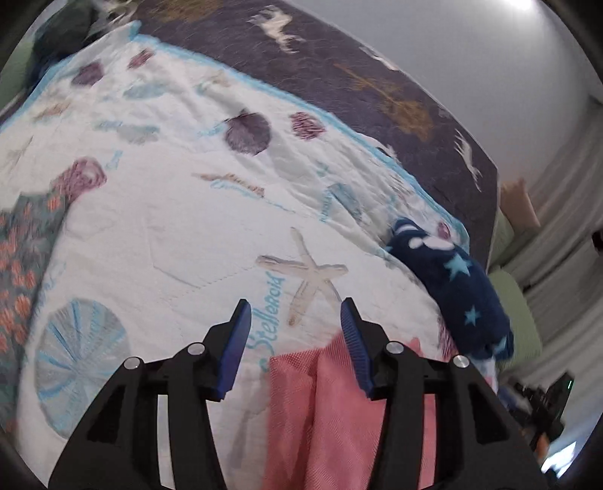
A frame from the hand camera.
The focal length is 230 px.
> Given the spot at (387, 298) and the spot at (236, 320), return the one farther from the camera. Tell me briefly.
My answer is the spot at (387, 298).
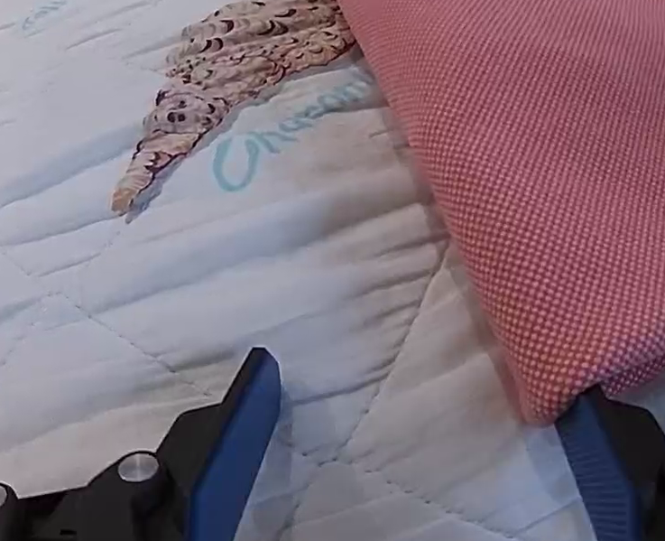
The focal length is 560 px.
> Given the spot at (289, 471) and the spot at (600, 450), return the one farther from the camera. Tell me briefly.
My answer is the spot at (289, 471).
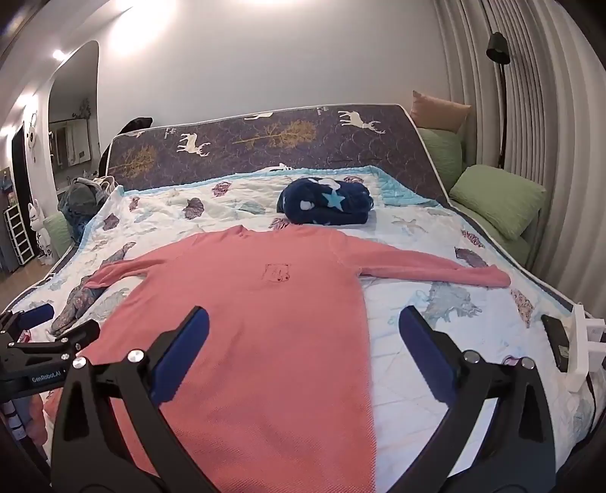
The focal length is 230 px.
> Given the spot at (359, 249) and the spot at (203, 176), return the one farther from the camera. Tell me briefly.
My answer is the spot at (203, 176).
